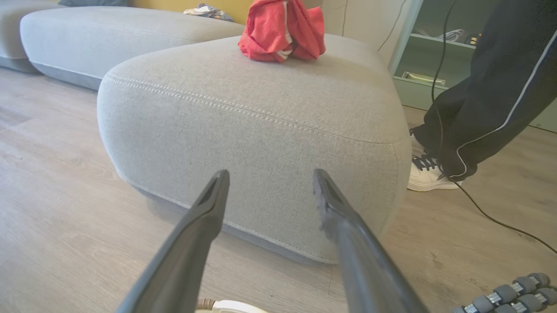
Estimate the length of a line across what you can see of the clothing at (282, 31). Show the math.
Physical size: about 14.1 cm
Edge pixels: (243, 31), (324, 31)
Size in pixels = 324 - 243 = 81 px
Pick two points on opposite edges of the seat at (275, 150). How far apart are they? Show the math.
Physical size: about 54.2 cm
Edge pixels: (108, 154), (411, 147)
Size in pixels = sqrt((411 - 108)^2 + (154 - 147)^2) = 303 px
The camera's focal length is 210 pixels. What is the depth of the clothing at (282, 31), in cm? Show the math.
Depth = focal length * physical size / size in pixels = 210 * 14.1 / 81 = 36.6 cm
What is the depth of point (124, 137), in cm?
37.5
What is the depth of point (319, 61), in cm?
43.4
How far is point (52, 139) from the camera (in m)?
0.720
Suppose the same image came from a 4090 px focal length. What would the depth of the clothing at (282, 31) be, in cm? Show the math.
Depth = focal length * physical size / size in pixels = 4090 * 14.1 / 81 = 712.0 cm
